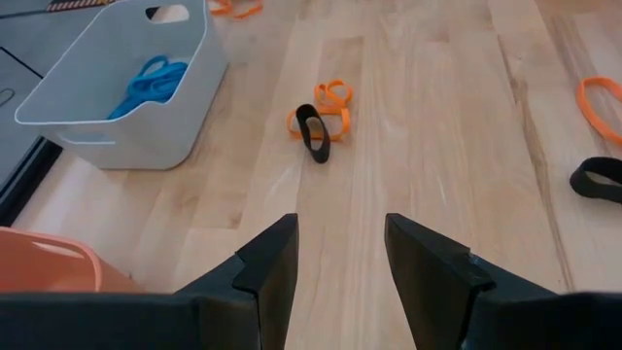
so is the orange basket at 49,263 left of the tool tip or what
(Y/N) Y.
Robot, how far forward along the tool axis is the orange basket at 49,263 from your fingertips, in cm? About 10.8 cm.
